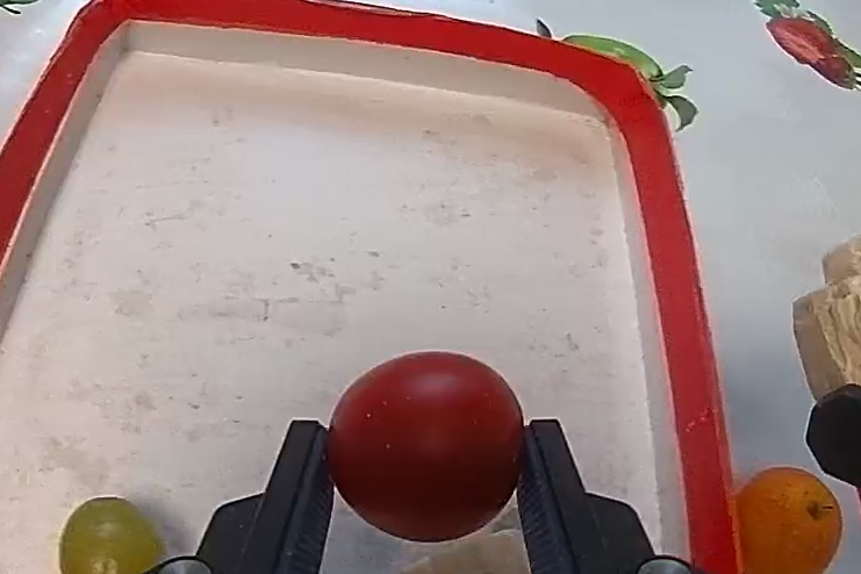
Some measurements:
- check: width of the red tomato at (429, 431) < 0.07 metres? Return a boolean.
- True
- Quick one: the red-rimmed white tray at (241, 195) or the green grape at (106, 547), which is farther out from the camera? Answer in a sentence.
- Out of the green grape at (106, 547) and the red-rimmed white tray at (241, 195), the one further from the camera is the red-rimmed white tray.
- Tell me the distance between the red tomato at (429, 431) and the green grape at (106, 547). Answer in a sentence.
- The estimated distance from the green grape at (106, 547) to the red tomato at (429, 431) is 0.083 metres.
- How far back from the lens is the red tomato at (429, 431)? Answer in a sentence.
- Relative to the camera, the red tomato at (429, 431) sits at a depth of 0.109 metres.
